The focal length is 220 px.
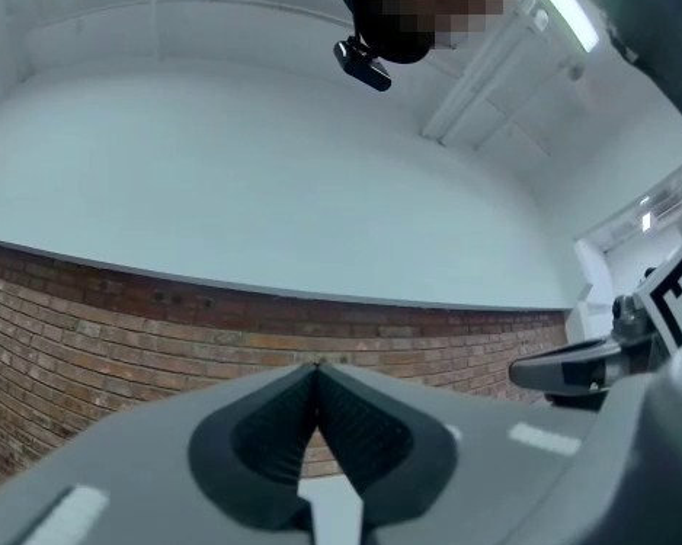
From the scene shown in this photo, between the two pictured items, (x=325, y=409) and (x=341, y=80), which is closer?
(x=325, y=409)

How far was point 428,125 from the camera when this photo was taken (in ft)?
4.70

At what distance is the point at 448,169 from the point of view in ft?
4.40

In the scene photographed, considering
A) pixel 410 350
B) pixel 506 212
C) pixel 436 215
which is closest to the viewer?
pixel 410 350

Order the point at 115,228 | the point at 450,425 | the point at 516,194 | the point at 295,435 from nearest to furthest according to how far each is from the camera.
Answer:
the point at 450,425 < the point at 295,435 < the point at 115,228 < the point at 516,194

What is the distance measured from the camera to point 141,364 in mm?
521

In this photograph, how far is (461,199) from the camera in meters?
1.25

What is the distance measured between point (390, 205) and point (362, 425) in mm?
986

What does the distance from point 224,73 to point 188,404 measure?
1648 mm

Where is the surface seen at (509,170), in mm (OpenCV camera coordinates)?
(1847, -1062, 1955)

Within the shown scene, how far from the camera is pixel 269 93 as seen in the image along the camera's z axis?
38.26 inches

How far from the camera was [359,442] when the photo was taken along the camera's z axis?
0.08 m

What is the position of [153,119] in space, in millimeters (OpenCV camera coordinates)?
(-841, -695, 657)

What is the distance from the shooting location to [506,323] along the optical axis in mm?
1225

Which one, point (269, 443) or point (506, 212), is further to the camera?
point (506, 212)

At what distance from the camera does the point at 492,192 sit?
1.50 m

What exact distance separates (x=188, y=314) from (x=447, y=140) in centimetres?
200.0

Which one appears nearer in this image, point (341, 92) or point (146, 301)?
point (146, 301)

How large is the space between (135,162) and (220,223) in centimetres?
47.7

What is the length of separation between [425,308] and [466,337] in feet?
0.98

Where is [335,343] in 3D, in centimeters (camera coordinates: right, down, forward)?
(-1.9, 26.4, 79.6)

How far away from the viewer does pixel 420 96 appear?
54.77 inches

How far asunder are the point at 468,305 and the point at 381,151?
2.974 ft
